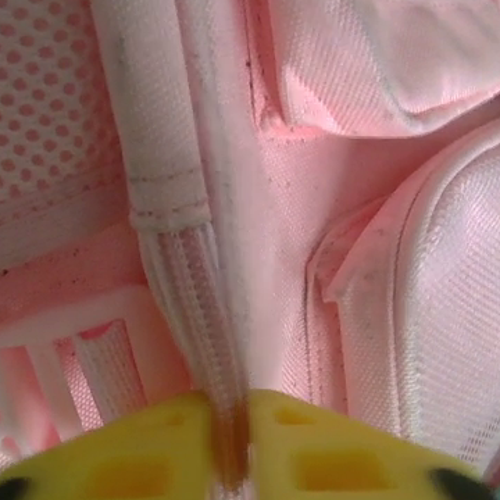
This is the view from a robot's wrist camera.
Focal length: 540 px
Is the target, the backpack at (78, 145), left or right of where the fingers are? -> Left.
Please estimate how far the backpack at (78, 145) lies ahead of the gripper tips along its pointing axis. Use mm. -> Roughly 14 mm ahead of the tips.
